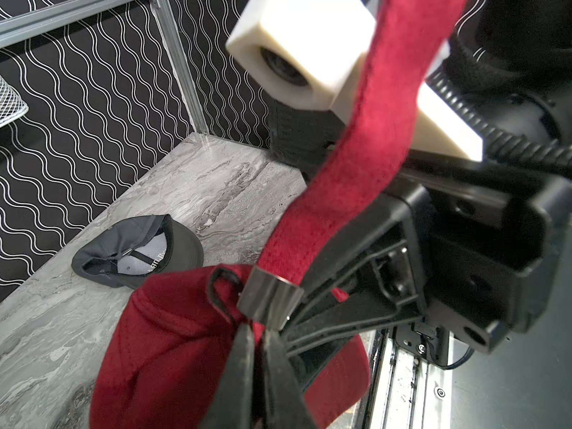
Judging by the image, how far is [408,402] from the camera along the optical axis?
37.0 cm

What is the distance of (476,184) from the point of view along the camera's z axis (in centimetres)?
9.4

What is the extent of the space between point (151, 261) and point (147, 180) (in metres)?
0.29

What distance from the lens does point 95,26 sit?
1.617 feet

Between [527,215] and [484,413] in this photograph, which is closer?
[527,215]

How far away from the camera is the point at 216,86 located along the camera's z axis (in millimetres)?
724

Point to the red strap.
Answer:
[359, 149]

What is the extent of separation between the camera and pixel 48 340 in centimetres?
41.5

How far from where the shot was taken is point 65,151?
0.51 meters

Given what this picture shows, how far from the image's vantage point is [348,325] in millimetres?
111

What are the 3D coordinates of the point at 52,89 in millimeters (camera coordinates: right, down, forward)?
(-508, -253, 455)

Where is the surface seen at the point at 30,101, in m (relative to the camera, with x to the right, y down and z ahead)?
(-0.526, -0.218, 0.427)

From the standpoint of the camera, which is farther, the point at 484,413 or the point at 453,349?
the point at 453,349

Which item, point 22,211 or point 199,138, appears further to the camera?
point 199,138

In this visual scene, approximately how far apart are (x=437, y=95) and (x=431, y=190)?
0.113 feet

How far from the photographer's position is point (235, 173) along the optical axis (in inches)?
26.86

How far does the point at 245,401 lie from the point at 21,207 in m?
0.68

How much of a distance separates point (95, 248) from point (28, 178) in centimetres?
20.0
